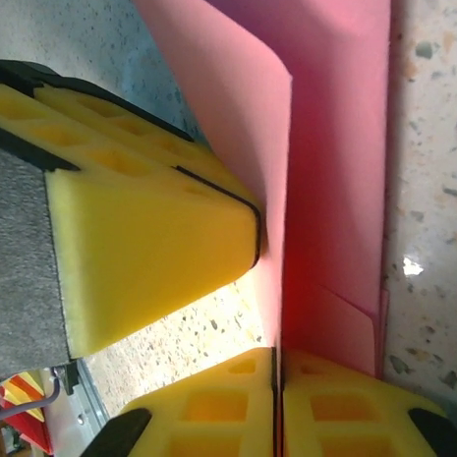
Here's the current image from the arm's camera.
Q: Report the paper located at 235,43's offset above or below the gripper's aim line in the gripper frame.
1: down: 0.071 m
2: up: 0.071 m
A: 2
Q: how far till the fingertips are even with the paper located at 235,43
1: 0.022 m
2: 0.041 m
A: 1
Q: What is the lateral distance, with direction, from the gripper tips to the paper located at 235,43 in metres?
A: Left: 0.009 m
